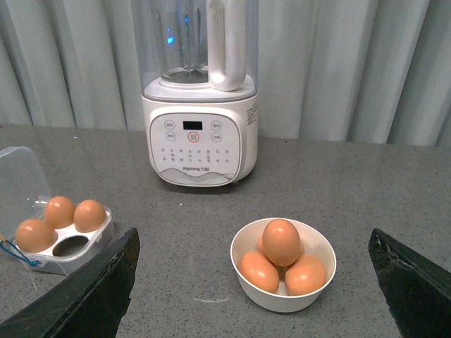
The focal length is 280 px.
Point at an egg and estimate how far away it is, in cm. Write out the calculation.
Pixel: (280, 241)
Edges: (265, 227), (298, 258)
Size in pixels = √((298 - 265)² + (258 - 227)²) = 45 px
Real size ≈ 4.9 cm
Depth = focal length × real size / size in pixels = 280 × 4.9 / 45 = 30.5 cm
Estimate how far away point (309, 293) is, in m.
0.292
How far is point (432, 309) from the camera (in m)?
0.073
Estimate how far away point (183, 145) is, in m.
0.448
